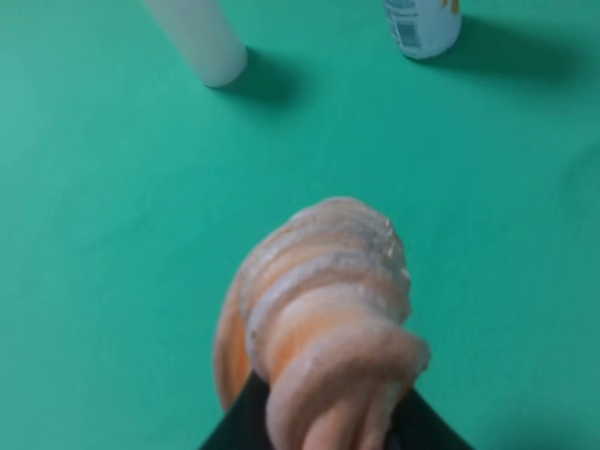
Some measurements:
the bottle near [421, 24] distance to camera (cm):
41
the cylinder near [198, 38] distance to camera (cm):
47
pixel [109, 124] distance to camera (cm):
55
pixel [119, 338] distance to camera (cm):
41
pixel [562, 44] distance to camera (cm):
41
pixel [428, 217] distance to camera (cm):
37
